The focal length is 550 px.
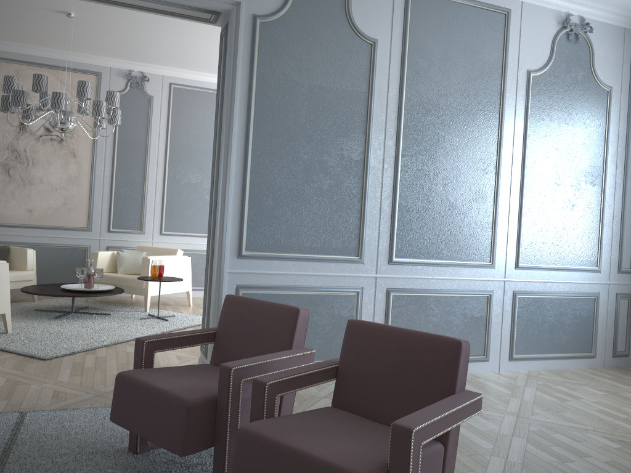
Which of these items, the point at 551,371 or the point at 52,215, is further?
the point at 52,215

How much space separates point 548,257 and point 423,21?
6.33 ft

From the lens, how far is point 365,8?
3.48 metres

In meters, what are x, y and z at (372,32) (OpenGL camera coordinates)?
(0.36, 1.25, -3.50)

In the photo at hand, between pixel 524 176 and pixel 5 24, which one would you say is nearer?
pixel 524 176

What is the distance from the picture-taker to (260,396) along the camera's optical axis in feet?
5.53

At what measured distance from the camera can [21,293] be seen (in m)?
6.07

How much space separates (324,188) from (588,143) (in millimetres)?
2195

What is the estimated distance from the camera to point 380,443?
5.09 ft

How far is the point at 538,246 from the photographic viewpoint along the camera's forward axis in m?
4.01

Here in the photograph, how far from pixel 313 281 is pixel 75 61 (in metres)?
4.50

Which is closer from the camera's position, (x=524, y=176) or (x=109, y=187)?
(x=524, y=176)

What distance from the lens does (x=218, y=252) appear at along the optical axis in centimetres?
319

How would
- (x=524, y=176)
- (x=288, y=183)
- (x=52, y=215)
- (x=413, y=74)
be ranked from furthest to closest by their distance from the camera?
1. (x=52, y=215)
2. (x=524, y=176)
3. (x=413, y=74)
4. (x=288, y=183)

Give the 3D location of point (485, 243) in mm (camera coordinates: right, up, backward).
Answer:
(1193, -117, -3840)

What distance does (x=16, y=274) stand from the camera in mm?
5346

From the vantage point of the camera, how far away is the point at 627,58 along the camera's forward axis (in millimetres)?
4281

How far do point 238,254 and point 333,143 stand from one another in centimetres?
91

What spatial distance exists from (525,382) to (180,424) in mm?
2663

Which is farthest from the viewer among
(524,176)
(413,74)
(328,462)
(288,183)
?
(524,176)

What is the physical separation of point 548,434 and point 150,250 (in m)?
4.61

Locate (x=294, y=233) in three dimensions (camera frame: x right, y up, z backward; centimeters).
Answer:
(-13, -4, -334)

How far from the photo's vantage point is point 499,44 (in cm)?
385
